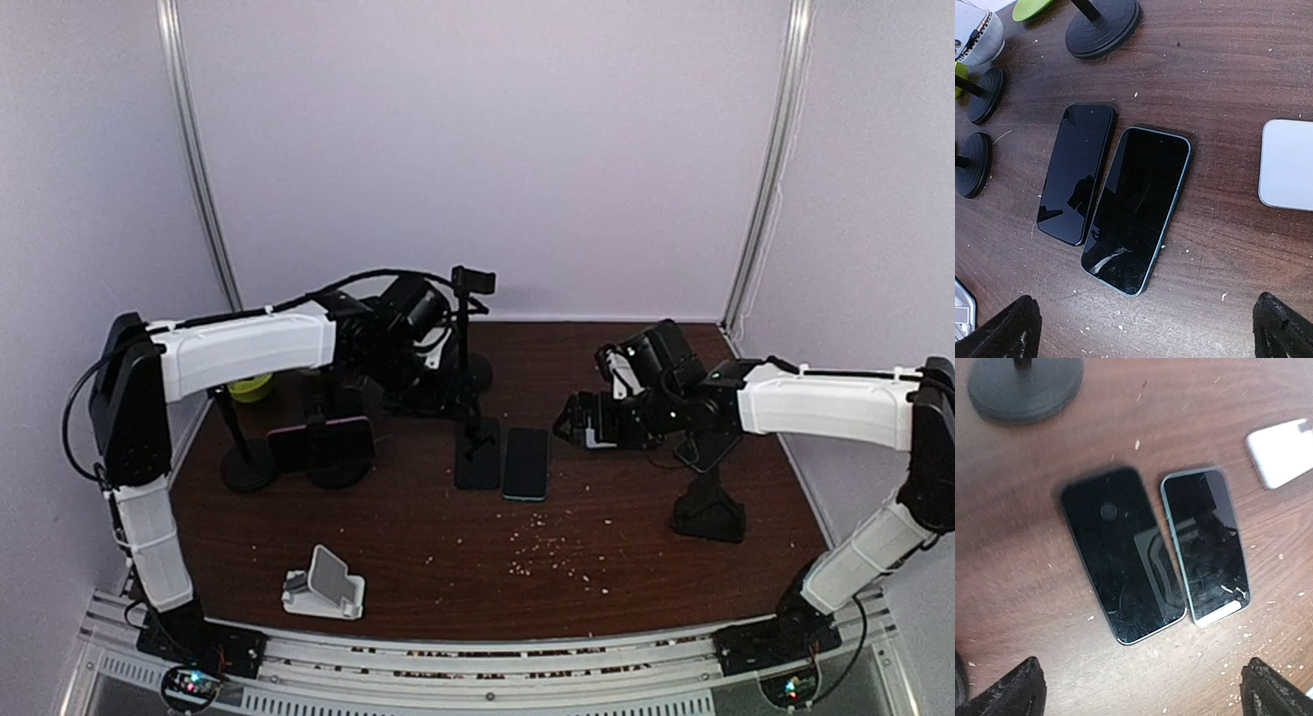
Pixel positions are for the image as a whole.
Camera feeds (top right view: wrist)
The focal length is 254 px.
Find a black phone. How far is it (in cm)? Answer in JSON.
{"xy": [1077, 172], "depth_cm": 25.4}
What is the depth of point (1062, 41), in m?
0.327
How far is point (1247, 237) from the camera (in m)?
0.182
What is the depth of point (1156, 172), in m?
0.217
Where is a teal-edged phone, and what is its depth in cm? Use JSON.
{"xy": [1138, 209], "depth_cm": 21.8}
